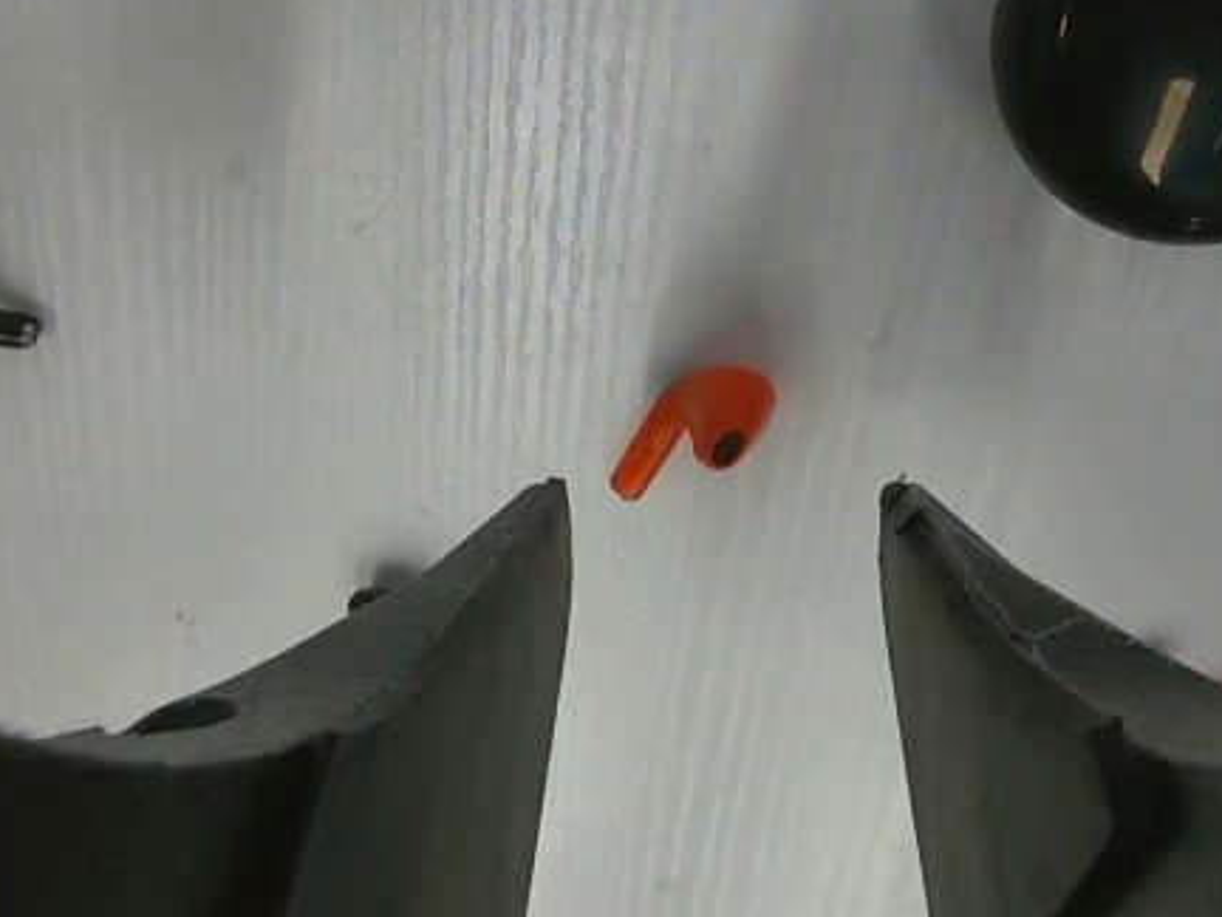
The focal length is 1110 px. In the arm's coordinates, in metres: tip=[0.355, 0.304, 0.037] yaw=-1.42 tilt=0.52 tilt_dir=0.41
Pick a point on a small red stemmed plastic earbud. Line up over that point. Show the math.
Small red stemmed plastic earbud: at (722, 406)
Going straight down, the gripper lands at: (740, 454)
Error right in the picture ≈ -0.003 m
Error up in the picture ≈ 0.007 m
Picture right, in the arm's axes = (cos(yaw), sin(yaw)) = (cos(-1.42), sin(-1.42)) = (0.150, -0.989)
Picture up, in the arm's axes = (-sin(yaw), cos(yaw)) = (0.989, 0.150)
Move = error right × picture right + error up × picture up = -0.003 × (0.150, -0.989) + 0.007 × (0.989, 0.150) = (0.006, 0.004) m
Goal = tip + move = (0.355, 0.304) + (0.006, 0.004) = (0.361, 0.308) m
Distance to move = √(0.006² + 0.004²) = 0.007 m
Lined up before the move (within 0.02 m)? 0.007 < 0.02, so yes
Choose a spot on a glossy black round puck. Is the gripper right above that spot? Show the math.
Glossy black round puck: at (1220, 9)
Going straight down, the gripper lands at: (740, 454)
Error right in the picture ≈ 0.054 m
Error up in the picture ≈ 0.065 m
Picture right, in the arm's axes = (cos(yaw), sin(yaw)) = (cos(-1.42), sin(-1.42)) = (0.150, -0.989)
Picture up, in the arm's axes = (-sin(yaw), cos(yaw)) = (0.989, 0.150)
Move = error right × picture right + error up × picture up = 0.054 × (0.150, -0.989) + 0.065 × (0.989, 0.150) = (0.072, -0.044) m
Goal = tip + move = (0.355, 0.304) + (0.072, -0.044) = (0.427, 0.260) m
Distance to move = √(0.072² + (-0.044)²) = 0.084 m
Lined up (within 0.02 m)? 0.084 ≥ 0.02, so no
